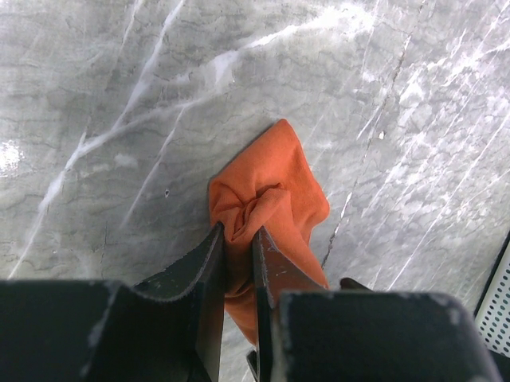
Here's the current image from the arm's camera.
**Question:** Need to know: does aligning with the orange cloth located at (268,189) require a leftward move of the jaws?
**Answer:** No

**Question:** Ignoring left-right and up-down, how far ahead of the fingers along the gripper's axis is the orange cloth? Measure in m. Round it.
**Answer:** Estimated 0.02 metres.

